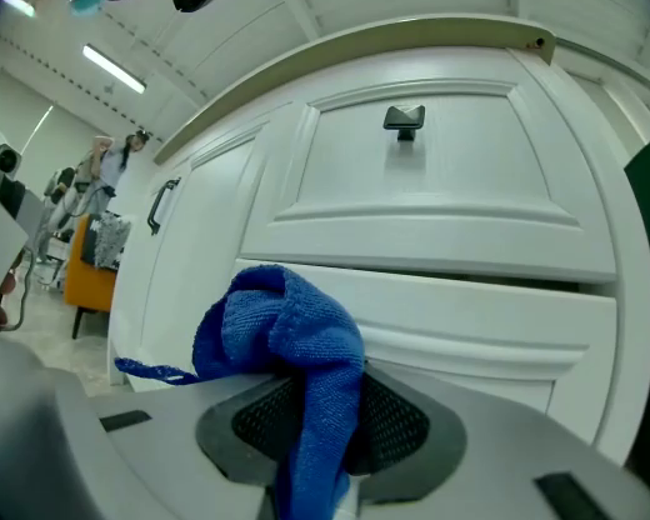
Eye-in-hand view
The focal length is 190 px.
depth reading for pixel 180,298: 8 in
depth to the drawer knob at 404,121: 5 in
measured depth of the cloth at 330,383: 3 in
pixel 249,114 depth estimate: 11 in
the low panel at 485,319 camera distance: 3 in
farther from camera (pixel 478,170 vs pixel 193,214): pixel 193,214
